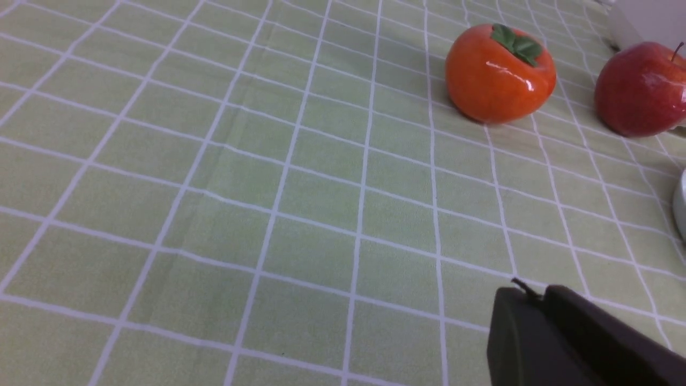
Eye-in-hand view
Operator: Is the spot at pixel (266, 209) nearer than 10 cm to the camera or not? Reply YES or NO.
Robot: NO.
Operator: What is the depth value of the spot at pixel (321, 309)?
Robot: About 22.3 cm.
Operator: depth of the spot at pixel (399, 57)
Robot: About 41.7 cm.
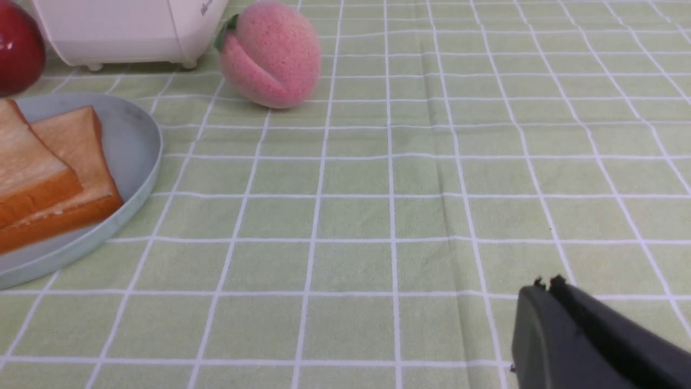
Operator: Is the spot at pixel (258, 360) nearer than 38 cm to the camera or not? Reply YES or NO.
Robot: YES.
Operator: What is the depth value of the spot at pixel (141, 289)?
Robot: About 26.6 cm.
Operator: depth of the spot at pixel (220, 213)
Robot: About 30.7 cm.
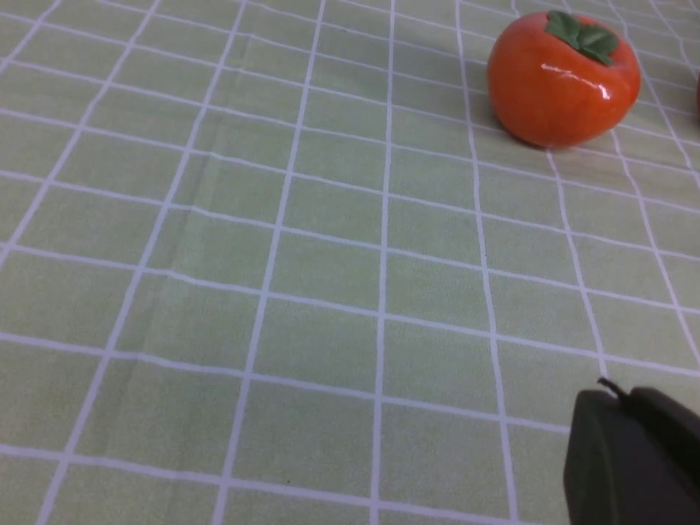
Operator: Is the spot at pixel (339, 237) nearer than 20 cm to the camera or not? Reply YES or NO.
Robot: NO.
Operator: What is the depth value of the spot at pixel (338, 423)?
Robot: About 22.1 cm.
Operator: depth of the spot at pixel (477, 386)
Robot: About 24.6 cm.
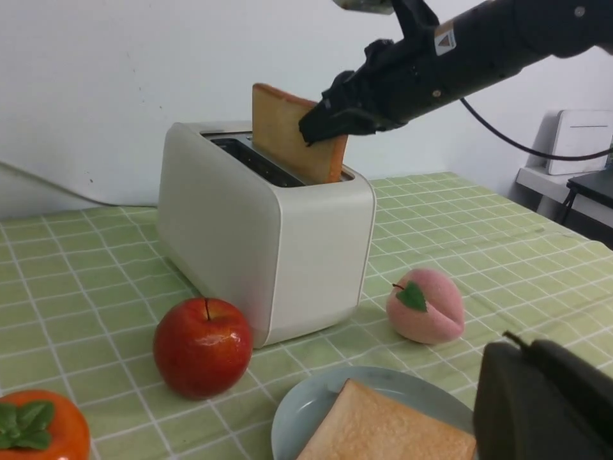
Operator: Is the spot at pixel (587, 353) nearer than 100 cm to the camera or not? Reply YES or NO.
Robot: YES.
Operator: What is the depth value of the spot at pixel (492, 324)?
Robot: About 66.6 cm.
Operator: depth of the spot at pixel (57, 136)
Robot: About 65.6 cm.
